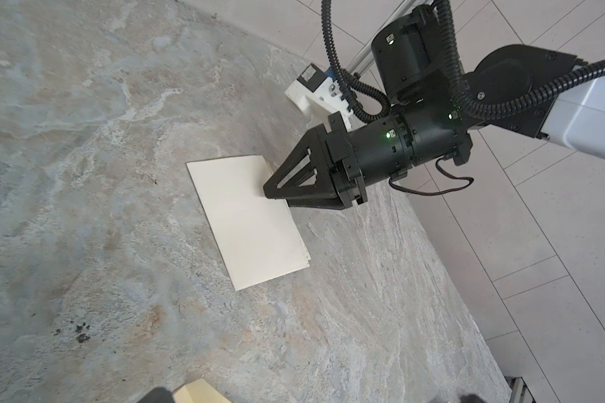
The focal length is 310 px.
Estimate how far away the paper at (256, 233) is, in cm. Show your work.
Actual size ≈ 14.0 cm
Edges: (227, 158), (273, 278)
Apparent size = √((273 − 227)² + (278 − 158)²) = 129 px
Distance = focal length × actual size / apparent size = 310 × 14.0 / 129 = 33.6 cm
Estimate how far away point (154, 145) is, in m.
0.30
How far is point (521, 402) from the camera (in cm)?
57.7
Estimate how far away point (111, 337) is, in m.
0.21
